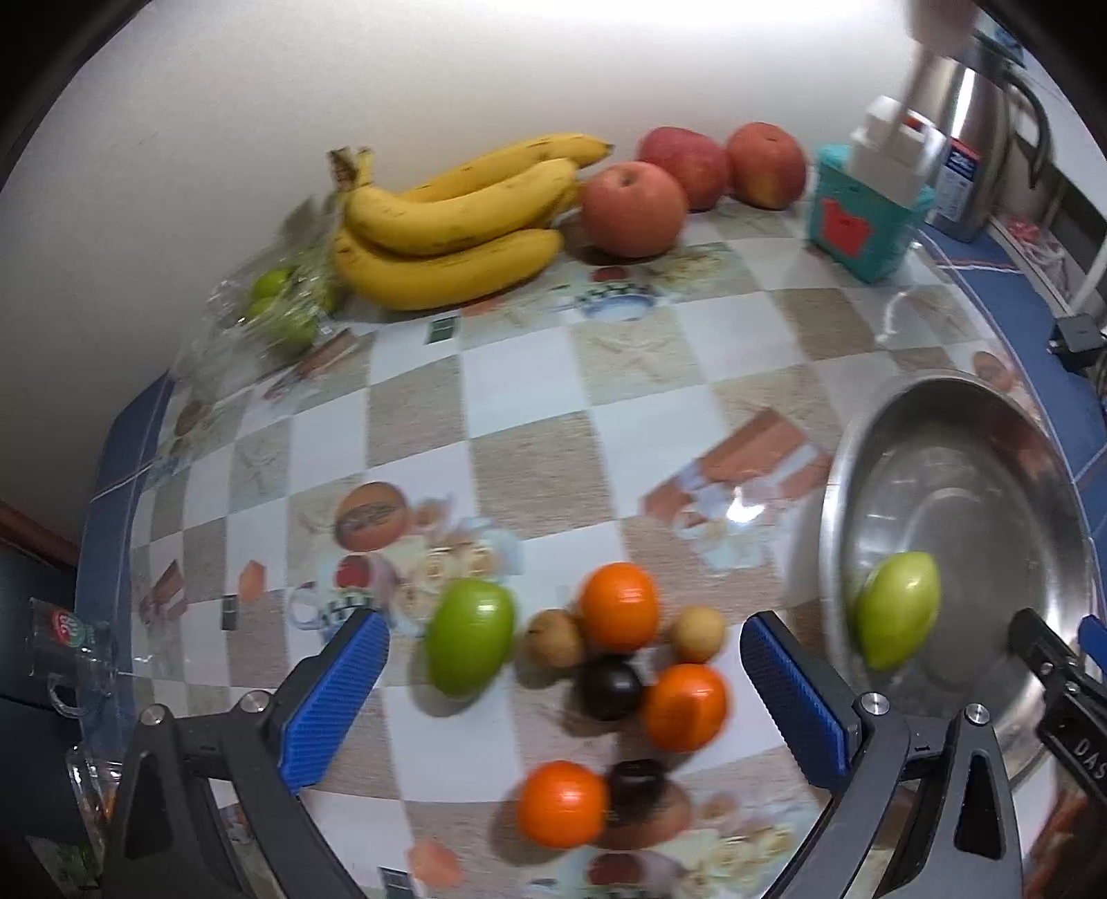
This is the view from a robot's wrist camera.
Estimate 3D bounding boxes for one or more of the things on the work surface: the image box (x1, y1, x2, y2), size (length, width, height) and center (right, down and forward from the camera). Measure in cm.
- dark purple fruit: [606, 759, 667, 825]; [3.6, 2.3, 2.0]; [3.3, 14.0, 12.7] cm

